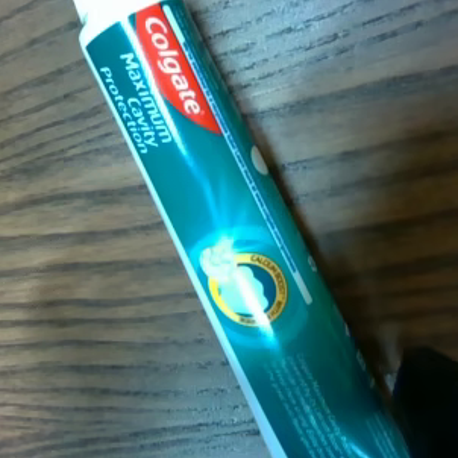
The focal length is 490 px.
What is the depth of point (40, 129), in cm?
11.9
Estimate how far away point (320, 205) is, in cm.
10.2
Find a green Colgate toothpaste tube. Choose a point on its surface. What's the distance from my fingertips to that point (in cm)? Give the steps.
Where the fingertips would meet: at (155, 375), depth ≈ 9.5 cm
Green Colgate toothpaste tube: at (328, 426), depth ≈ 9.6 cm
Forward = object depth − fingertip depth = 9.6 − 9.5 = 0.1 cm
Right of the fingertips ≈ 3.4 cm
Down from the fingertips ≈ 1.1 cm
Straight-line distance = √(forward² + right² + down²) = √(0.1² + 3.4² + 1.1²) = 3.6 cm
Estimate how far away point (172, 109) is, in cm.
8.8
